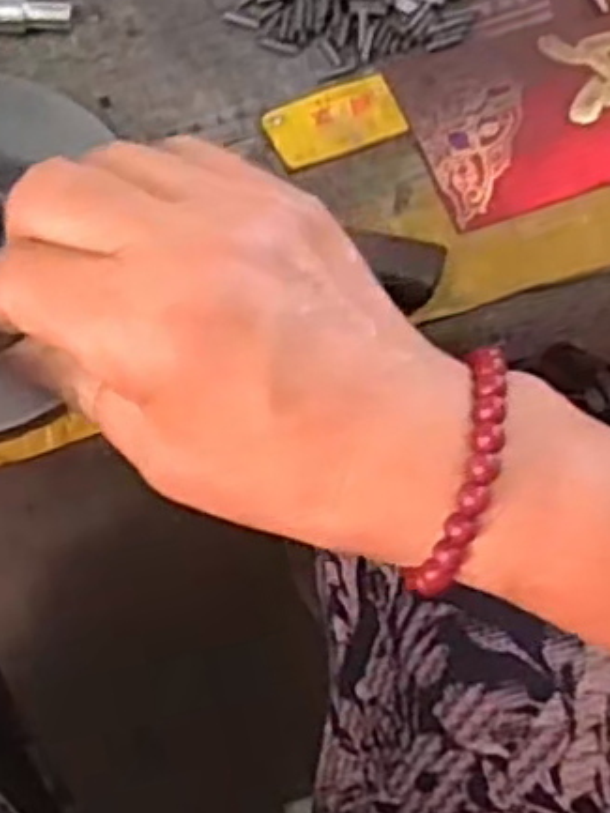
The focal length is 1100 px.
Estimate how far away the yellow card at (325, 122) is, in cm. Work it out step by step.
Opposite edges: (270, 147), (397, 100)
True span ≈ 4.6 cm
Apparent span = √((397 - 270)² + (147 - 100)²) = 135 px
Depth = focal length · true span / apparent span = 1100 · 4.6 / 135 = 37.5 cm
